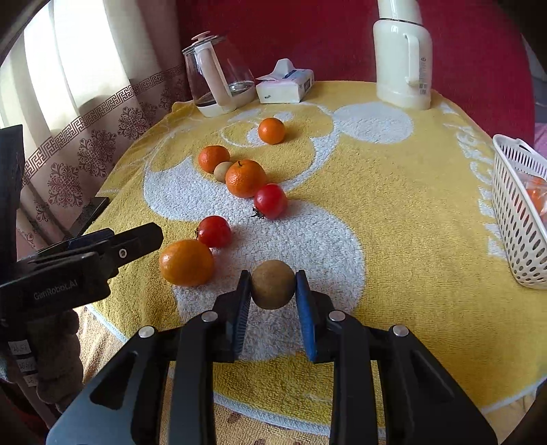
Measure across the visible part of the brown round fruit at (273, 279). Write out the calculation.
Physical size ≈ 2.8 cm
Endpoints: (273, 259), (273, 309)
Apparent size = 309 − 259 = 50 px
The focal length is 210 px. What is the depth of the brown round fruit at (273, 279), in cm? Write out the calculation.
Depth = focal length × physical size ÷ apparent size = 210 × 2.8 ÷ 50 = 11.8 cm
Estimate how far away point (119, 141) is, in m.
0.588
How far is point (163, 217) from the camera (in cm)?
22.8
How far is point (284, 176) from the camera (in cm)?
22.5
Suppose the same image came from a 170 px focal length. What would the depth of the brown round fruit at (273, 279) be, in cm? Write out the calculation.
Depth = focal length × physical size ÷ apparent size = 170 × 2.8 ÷ 50 = 9.5 cm
